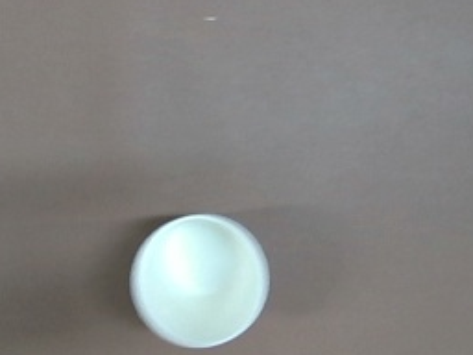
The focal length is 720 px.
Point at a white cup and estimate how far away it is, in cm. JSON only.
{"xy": [200, 270], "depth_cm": 45.9}
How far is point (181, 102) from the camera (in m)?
0.49
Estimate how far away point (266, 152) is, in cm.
49.3
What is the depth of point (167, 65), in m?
0.49
